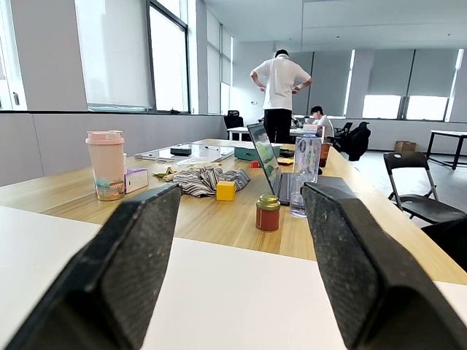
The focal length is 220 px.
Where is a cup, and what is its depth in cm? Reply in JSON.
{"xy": [104, 144], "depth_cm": 58.0}
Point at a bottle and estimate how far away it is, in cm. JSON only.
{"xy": [307, 145], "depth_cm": 52.3}
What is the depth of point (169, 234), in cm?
8.9
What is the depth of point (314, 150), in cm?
52.5
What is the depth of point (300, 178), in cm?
53.9
